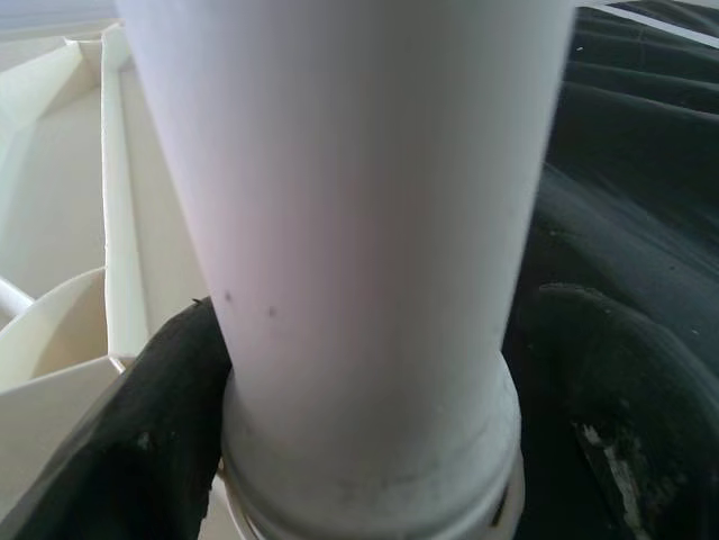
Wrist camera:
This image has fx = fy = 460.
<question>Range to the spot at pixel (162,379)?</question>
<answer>62 mm</answer>
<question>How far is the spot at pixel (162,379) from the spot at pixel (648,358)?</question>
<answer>69 mm</answer>
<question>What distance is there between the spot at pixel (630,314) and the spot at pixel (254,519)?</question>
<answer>67 mm</answer>
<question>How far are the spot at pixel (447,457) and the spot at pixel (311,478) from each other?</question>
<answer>19 mm</answer>
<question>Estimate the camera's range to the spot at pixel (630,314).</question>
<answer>74 mm</answer>
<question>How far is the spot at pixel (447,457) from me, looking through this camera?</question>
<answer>60 mm</answer>
